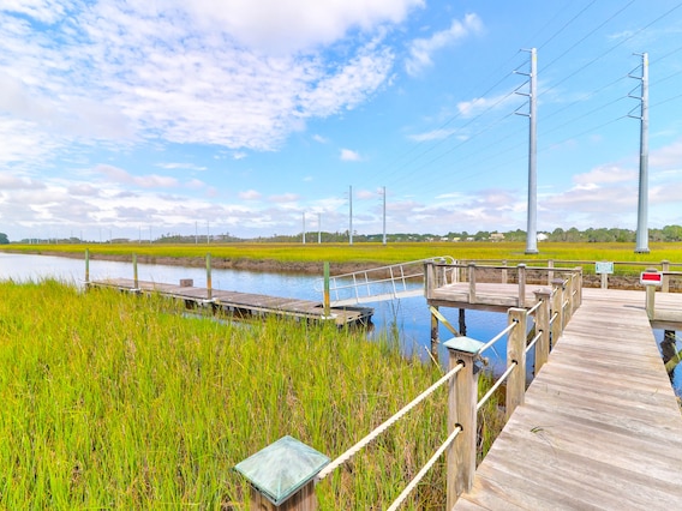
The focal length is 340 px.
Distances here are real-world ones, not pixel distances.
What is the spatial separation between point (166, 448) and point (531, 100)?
34.3 metres

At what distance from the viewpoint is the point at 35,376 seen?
462 cm

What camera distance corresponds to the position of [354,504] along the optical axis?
2853mm

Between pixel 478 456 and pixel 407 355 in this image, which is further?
pixel 407 355

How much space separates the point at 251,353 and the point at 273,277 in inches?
972

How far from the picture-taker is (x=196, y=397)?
13.2 ft

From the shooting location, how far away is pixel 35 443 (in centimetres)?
305

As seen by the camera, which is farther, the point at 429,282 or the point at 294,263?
the point at 294,263

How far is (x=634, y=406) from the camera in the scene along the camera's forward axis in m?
3.84

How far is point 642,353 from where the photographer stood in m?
5.56

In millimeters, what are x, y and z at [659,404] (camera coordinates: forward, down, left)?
(3838, 1691, -3589)

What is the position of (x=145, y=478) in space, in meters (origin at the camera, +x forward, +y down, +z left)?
(2.99, 1.98, 1.73)

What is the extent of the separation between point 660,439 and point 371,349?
13.6 ft

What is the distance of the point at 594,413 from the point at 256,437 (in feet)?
12.0

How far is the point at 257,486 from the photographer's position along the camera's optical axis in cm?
111

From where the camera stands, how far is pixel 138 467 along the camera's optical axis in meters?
2.96

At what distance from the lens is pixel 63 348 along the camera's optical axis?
5450 mm

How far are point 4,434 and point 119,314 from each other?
444cm

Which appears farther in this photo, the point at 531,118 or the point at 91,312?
the point at 531,118

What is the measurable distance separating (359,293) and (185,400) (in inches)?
756

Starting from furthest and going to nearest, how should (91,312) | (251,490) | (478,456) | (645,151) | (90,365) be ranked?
1. (645,151)
2. (91,312)
3. (90,365)
4. (478,456)
5. (251,490)

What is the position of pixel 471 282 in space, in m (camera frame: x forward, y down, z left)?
(9.75, 0.79, -3.73)

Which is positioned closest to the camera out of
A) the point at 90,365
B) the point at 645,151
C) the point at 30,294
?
the point at 90,365
